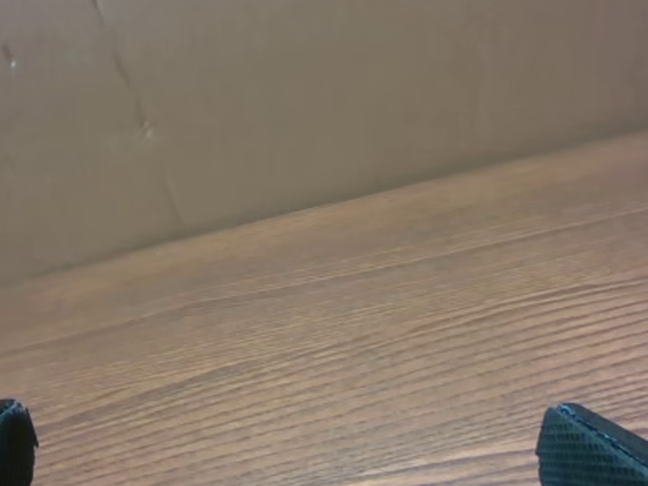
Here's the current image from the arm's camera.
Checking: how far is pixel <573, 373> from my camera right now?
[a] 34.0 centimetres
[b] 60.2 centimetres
[a]

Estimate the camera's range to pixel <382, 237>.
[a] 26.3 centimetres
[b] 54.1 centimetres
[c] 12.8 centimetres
[b]

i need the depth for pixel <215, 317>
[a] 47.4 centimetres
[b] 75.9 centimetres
[a]

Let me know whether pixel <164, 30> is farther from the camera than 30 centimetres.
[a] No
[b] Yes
[b]

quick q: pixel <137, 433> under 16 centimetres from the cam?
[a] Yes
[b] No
[b]

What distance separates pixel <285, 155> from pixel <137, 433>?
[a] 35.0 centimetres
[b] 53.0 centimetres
[a]

